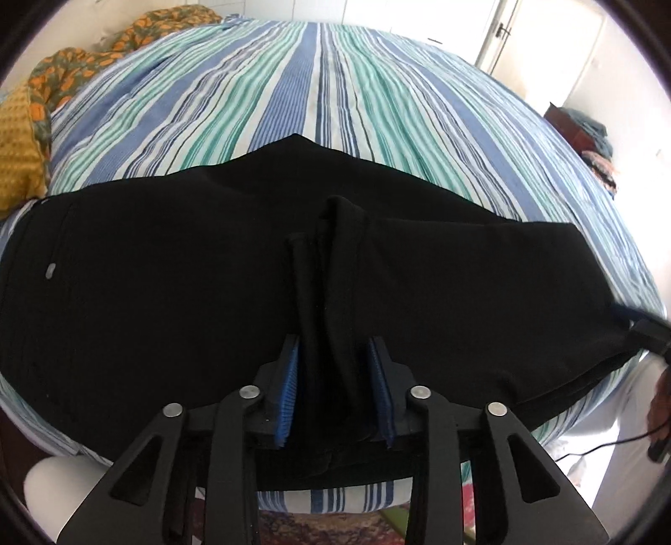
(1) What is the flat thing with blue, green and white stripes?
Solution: A bedsheet
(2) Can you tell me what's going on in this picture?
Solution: A two-fingered black gripper is held over a partly folded black garment lying on a bed with a striped sheet.
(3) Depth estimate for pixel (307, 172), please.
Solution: 18.2 centimetres
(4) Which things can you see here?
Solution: I can see a black garment, a striped bedsheet, a black gripper with blue pads, patterned orange and green fabric, a mustard-coloured fabric item and a white door.
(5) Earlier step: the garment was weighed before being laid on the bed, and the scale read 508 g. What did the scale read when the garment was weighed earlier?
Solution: The scale read 508 g.
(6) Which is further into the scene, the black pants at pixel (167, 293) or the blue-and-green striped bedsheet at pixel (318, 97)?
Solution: The blue-and-green striped bedsheet
